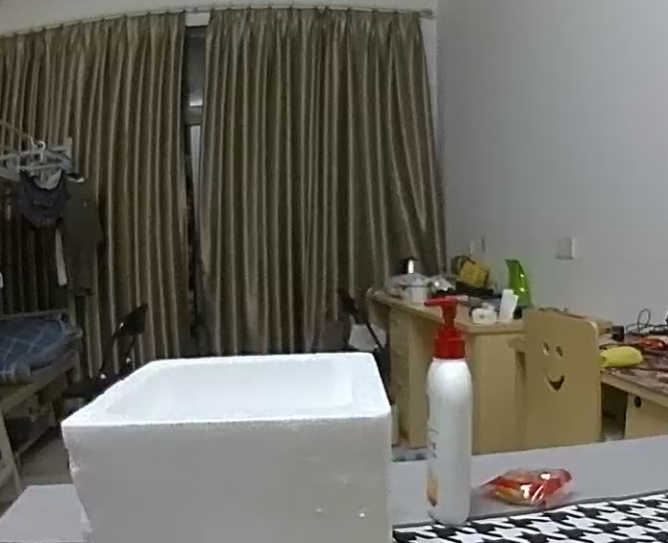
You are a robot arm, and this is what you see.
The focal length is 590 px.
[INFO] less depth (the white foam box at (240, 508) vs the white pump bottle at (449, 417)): the white foam box
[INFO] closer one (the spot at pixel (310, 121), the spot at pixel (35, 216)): the spot at pixel (35, 216)
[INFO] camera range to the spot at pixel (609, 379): 1.14 m
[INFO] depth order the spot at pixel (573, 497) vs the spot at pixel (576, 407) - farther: the spot at pixel (576, 407)
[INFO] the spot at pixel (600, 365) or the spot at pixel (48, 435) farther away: the spot at pixel (48, 435)
